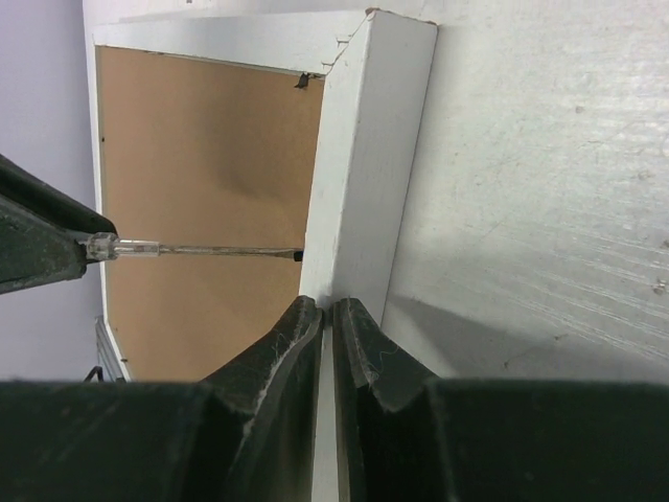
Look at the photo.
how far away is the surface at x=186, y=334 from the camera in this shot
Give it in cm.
Roughly 30.9 cm.
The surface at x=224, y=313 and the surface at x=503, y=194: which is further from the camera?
The surface at x=224, y=313.
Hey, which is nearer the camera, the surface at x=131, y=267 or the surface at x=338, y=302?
The surface at x=338, y=302.
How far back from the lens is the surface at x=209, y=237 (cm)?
Roughly 25.7 cm.
